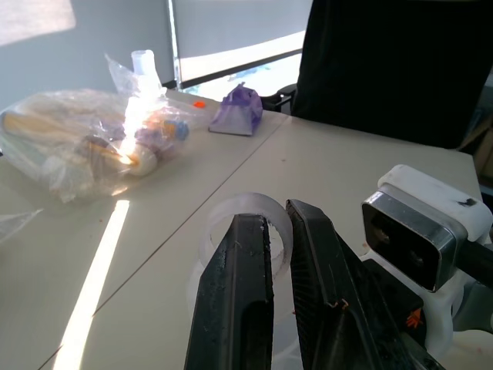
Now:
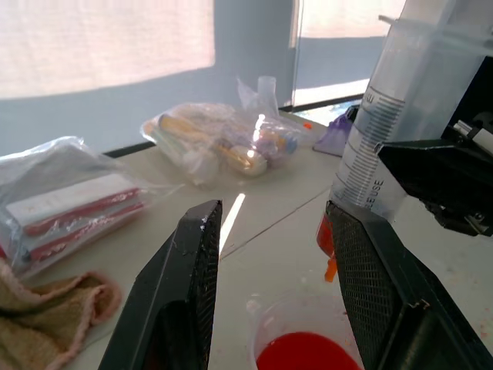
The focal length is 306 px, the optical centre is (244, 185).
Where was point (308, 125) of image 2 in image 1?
[200, 103]
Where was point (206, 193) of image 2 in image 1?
[82, 209]
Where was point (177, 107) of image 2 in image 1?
[27, 100]
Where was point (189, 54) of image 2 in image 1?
[33, 26]
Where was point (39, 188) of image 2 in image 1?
out of view
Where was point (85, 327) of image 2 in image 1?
out of view
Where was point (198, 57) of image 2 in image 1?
[48, 30]
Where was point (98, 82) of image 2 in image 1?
out of view
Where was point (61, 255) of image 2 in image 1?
out of view
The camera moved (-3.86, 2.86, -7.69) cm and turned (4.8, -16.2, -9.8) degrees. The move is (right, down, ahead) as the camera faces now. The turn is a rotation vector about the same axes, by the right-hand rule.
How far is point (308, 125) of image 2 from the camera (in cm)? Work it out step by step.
In image 1: (200, 103)
Lens distortion: small
With the camera's turn undone = (200, 103) rotated by (-4.8, 16.2, 9.8) degrees = (299, 131)
Parallax in x = 299 - 308 = -9 px, too small to triangulate
Depth: about 85.2 cm
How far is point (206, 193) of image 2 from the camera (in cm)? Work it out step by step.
In image 1: (82, 209)
Lens distortion: small
With the camera's turn undone = (82, 209) rotated by (-4.8, 16.2, 9.8) degrees = (176, 213)
Parallax in x = 176 - 206 = -30 px
Pixels from centre = 176 - 244 = -68 px
Depth = (focal length * move right - pixels from centre * move ahead) / parallax = (306 * (-3.86) - (-68) * (-7.69)) / (-30) = (-1181.16 - 522.92) / (-30) = -1704.08 / (-30) = 56.8 cm
